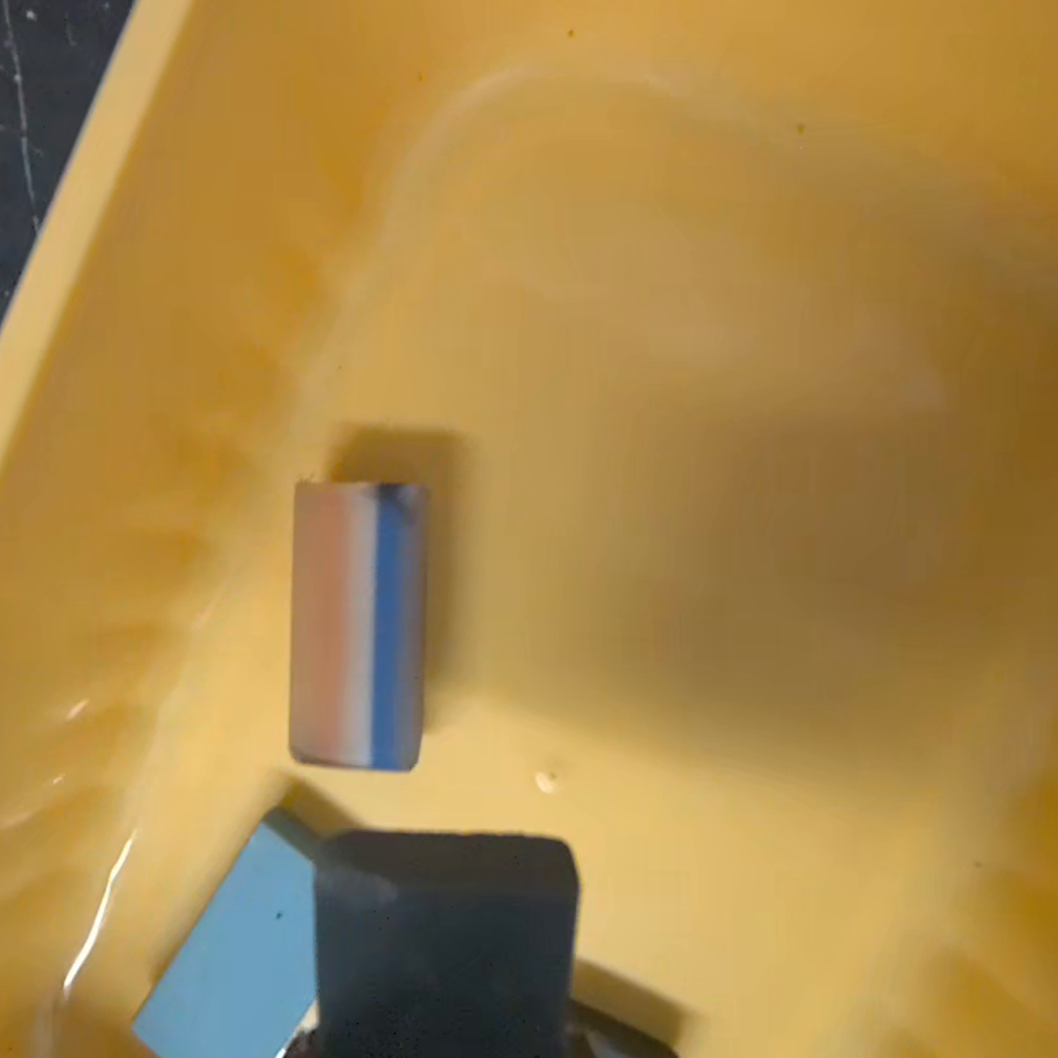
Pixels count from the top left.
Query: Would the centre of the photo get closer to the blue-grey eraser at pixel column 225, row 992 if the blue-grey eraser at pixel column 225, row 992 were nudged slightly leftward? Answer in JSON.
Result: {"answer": "no"}
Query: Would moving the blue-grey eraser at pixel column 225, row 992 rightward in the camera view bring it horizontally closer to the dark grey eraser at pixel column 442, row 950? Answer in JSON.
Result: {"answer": "yes"}
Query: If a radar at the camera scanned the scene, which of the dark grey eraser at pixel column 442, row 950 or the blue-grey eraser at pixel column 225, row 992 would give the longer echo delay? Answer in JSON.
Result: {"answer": "the blue-grey eraser"}
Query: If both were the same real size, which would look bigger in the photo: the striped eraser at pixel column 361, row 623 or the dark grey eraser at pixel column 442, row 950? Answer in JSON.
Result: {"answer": "the dark grey eraser"}
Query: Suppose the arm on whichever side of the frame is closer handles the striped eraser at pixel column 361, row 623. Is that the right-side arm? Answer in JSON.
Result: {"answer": "no"}
